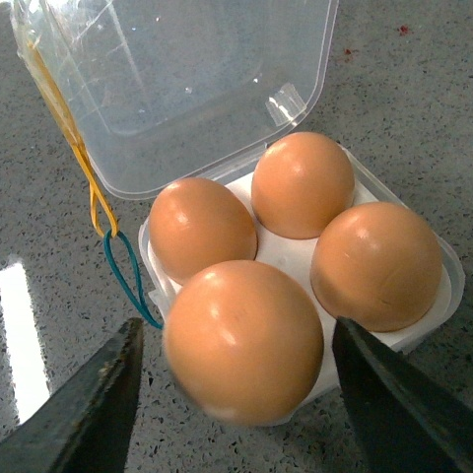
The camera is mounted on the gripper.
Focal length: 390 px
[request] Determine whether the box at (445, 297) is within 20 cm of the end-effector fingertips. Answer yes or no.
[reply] Yes
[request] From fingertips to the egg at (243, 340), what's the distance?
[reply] 1.2 cm
